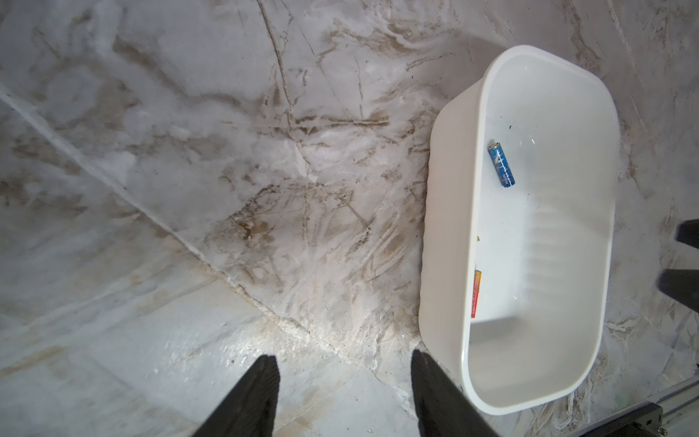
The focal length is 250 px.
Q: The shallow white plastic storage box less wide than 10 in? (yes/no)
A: yes
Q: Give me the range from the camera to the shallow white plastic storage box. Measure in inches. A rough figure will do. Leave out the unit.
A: 10
